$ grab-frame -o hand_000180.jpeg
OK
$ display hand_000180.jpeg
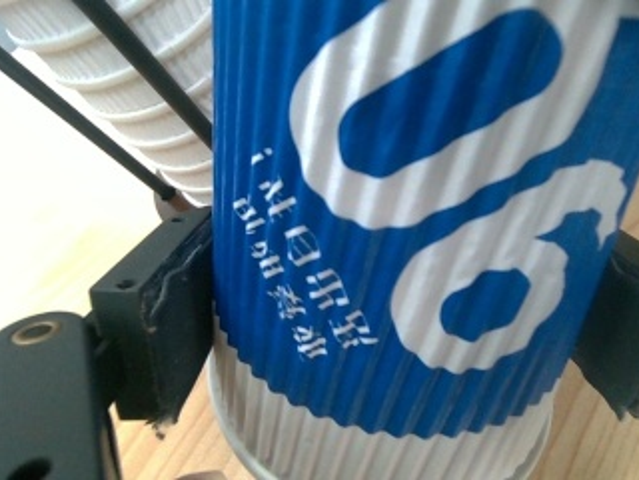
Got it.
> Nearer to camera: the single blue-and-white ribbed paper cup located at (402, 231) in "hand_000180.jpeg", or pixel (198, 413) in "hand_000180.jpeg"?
The single blue-and-white ribbed paper cup located at (402, 231) in "hand_000180.jpeg" is nearer the lens.
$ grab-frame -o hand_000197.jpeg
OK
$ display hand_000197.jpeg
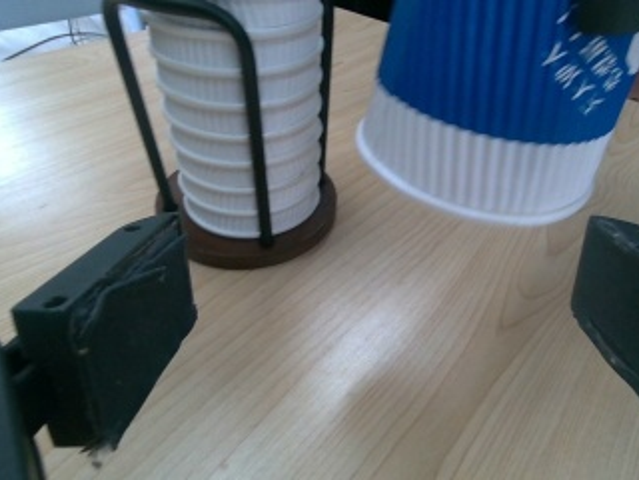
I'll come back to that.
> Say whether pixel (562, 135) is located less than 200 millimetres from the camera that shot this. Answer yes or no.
yes
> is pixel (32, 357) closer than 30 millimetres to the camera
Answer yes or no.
no
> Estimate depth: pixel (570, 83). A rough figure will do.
It's 93 millimetres away.
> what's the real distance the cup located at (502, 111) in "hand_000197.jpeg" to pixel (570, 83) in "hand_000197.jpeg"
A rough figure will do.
15 millimetres or so.
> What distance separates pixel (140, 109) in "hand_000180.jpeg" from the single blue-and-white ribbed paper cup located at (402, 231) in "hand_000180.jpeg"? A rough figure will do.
Roughly 125 millimetres.
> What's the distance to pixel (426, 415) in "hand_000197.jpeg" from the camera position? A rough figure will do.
Close to 177 millimetres.
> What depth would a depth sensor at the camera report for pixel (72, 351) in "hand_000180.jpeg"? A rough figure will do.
Estimated at 66 millimetres.
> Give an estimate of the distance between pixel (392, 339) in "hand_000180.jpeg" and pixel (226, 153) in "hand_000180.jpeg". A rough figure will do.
approx 36 millimetres
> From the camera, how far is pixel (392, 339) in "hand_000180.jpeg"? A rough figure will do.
It's about 63 millimetres away.
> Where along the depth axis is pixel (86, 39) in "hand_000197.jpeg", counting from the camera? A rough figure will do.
The camera is 2088 millimetres from pixel (86, 39) in "hand_000197.jpeg".
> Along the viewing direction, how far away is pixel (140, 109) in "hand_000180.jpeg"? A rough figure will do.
It's 149 millimetres away.
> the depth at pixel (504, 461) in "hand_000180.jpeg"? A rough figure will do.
I'd estimate 74 millimetres.
